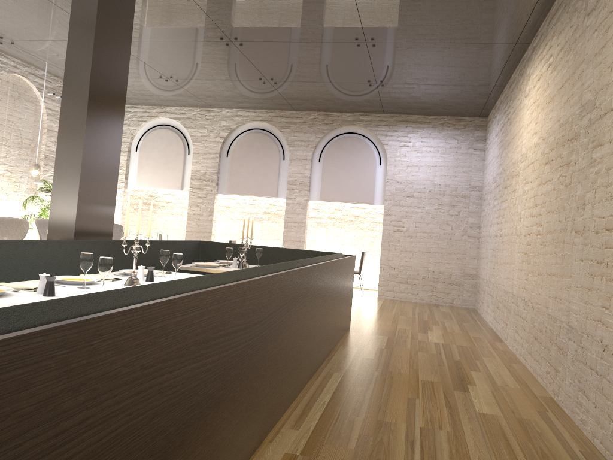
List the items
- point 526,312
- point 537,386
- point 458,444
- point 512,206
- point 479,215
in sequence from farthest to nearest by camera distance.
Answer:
point 479,215, point 512,206, point 526,312, point 537,386, point 458,444

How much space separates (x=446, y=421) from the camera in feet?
12.2

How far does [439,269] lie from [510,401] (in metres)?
6.52

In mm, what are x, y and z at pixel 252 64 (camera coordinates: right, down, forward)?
(-865, -2305, 8567)

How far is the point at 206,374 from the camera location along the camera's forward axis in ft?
7.04

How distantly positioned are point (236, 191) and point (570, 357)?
8656mm

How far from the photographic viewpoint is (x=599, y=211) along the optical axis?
12.2 ft

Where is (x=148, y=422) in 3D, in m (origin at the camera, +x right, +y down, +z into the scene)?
(-0.50, 0.68, 1.69)

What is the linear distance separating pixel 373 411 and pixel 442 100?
715 centimetres

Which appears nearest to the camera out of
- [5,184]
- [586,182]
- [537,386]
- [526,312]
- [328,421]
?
[328,421]

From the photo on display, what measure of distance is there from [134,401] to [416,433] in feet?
7.82

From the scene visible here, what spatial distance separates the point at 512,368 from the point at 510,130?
374cm

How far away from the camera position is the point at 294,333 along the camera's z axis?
3750mm

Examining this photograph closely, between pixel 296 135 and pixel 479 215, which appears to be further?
pixel 296 135

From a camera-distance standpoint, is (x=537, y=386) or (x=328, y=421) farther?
(x=537, y=386)

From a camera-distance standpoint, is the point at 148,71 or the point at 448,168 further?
the point at 448,168

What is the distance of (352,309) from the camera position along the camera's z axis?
8.94m

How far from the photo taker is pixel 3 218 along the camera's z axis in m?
8.05

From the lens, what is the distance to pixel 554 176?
16.6ft

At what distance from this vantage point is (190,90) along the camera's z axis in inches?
415

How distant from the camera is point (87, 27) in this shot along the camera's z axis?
18.3 feet

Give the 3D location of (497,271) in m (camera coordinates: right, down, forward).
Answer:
(2.92, 0.98, 8.12)

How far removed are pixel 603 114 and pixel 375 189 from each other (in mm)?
7517
